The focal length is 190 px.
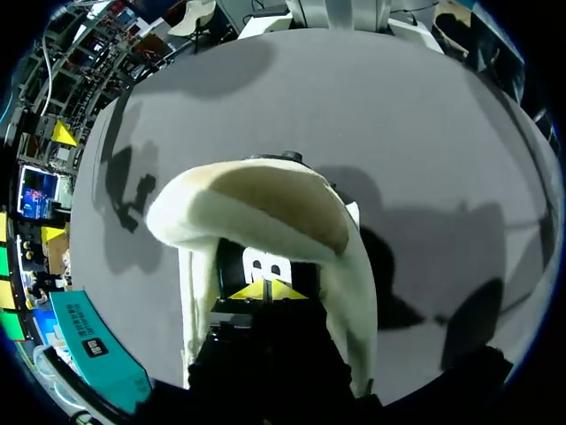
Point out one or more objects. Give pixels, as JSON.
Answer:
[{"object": "insole", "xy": [266, 266]}, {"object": "padded tongue", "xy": [257, 199]}]

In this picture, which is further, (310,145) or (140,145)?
(140,145)

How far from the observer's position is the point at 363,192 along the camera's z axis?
13.5cm

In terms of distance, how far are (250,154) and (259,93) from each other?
0.075 m

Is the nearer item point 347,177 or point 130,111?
point 347,177

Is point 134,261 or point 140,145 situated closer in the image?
point 134,261

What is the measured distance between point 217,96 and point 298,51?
0.383ft

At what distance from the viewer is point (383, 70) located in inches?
5.31

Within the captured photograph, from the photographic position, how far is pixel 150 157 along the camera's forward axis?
216 mm

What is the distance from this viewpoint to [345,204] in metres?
0.138

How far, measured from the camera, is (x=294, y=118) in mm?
158

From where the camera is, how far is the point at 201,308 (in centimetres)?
7.7

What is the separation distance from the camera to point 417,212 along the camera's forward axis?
119 millimetres

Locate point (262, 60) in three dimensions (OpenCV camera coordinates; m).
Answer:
(-0.018, -0.191, 0.180)

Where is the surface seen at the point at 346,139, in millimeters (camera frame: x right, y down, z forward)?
(59, -61, 142)

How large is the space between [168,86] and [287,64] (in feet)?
0.728

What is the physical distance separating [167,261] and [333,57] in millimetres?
305

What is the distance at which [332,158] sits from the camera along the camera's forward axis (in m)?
0.144
